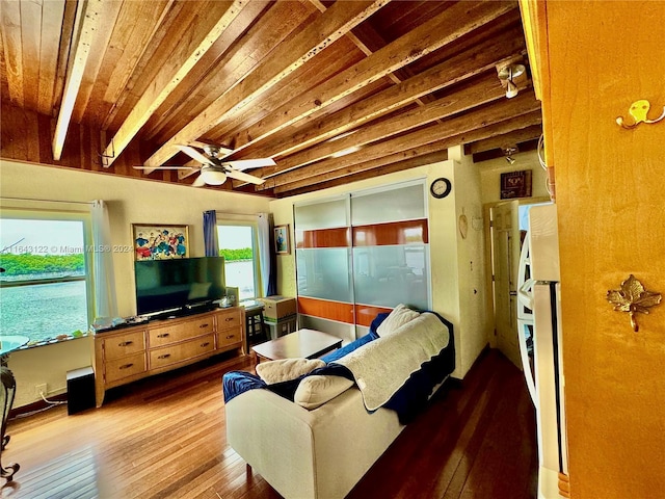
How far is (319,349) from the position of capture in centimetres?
281

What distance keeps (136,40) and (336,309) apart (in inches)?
136

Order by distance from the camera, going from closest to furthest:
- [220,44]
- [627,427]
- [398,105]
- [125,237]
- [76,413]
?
[627,427]
[220,44]
[398,105]
[76,413]
[125,237]

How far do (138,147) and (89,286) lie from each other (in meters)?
1.71

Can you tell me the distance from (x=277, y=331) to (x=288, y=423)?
9.54ft

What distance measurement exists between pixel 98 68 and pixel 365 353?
2.69 metres

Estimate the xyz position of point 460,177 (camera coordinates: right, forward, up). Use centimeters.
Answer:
(143, 295, 80)

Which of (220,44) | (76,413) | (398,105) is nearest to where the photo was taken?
(220,44)

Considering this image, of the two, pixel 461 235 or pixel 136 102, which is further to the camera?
pixel 461 235

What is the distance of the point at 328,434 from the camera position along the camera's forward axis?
1409mm

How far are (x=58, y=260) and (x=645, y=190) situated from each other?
424 centimetres

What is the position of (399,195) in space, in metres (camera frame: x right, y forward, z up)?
(0.83, 3.28, 0.66)

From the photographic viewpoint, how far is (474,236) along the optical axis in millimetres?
3311

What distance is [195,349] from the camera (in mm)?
3359

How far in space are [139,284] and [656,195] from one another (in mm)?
3913

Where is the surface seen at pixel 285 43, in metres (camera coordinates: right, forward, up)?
(-0.28, 1.55, 1.20)

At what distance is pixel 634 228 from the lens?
44cm

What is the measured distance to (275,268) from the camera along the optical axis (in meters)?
4.95

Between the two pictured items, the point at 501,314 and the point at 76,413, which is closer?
the point at 76,413

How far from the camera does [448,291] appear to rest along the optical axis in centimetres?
291

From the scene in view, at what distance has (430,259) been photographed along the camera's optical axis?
10.00 feet

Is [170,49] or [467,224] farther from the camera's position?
[467,224]

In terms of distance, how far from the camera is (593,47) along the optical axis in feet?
1.48
